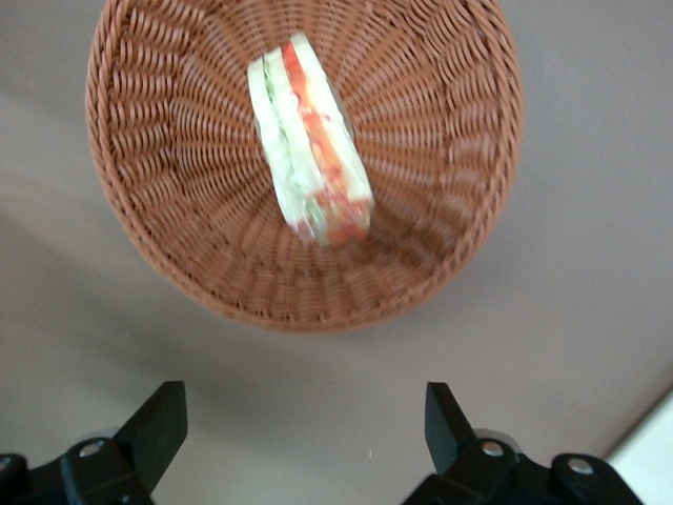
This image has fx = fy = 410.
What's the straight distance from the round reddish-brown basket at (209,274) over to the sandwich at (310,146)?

It's about 15.3 cm.

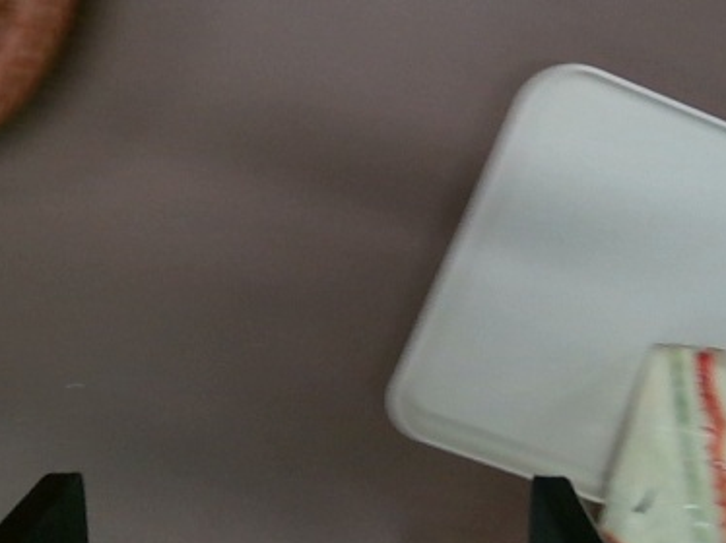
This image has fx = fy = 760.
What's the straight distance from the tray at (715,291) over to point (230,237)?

It's about 30.9 cm.

